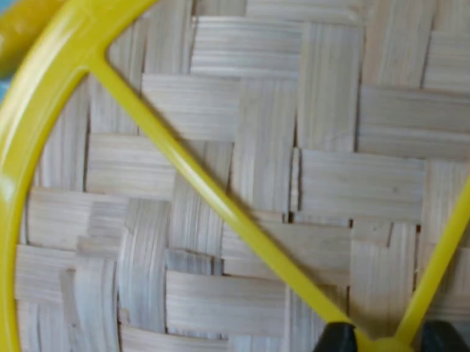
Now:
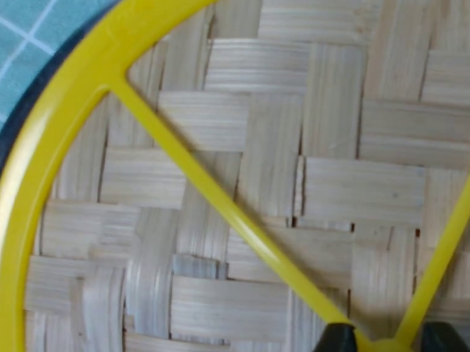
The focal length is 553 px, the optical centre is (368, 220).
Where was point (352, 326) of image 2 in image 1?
on the gripper
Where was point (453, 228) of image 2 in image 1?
moved
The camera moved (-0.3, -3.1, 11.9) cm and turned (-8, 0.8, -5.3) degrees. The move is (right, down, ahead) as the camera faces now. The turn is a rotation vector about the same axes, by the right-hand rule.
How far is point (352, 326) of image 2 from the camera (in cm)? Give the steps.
Same point in image 1: it moves with the camera, so can't triangulate
Estimated depth ≈ 11.3 cm
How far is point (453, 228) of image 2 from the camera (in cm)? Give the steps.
Same point in image 1: it moved, so can't triangulate
Estimated depth ≈ 11.5 cm
